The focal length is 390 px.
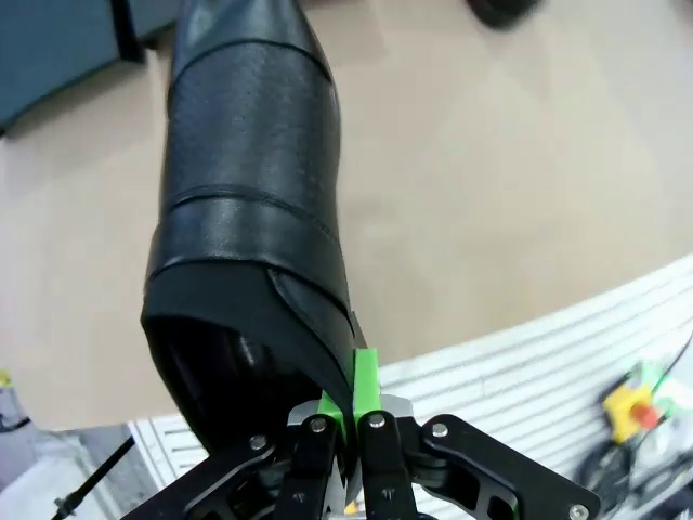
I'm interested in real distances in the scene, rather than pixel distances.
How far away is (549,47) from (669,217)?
0.827ft

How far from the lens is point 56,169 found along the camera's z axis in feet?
1.092

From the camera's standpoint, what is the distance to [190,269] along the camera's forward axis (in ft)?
0.336

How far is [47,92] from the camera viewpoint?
0.862 feet

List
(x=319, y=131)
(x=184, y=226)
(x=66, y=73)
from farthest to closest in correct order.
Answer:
1. (x=66, y=73)
2. (x=319, y=131)
3. (x=184, y=226)

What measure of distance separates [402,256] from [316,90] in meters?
0.239

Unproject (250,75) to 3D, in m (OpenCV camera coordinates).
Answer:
(-0.035, -0.068, 0.125)

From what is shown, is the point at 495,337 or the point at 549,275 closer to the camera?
the point at 549,275

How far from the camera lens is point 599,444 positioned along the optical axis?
0.542 meters

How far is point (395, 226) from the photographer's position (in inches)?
13.97

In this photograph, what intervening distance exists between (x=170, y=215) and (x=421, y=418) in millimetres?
496

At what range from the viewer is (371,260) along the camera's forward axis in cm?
35.7

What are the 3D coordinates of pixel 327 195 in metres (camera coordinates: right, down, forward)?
(-0.008, -0.024, 0.130)

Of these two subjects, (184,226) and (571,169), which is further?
(571,169)

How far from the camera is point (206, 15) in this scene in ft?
0.444

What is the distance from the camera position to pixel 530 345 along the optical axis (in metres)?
0.518

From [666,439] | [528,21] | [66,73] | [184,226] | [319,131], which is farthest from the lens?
[666,439]

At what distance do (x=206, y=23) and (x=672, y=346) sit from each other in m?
0.796

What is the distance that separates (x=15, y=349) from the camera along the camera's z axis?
34.8 cm

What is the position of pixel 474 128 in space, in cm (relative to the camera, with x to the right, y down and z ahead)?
(11.9, -13.4, 34.8)

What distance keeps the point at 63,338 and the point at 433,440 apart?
42.8cm

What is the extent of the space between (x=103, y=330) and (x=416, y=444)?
37.5 centimetres
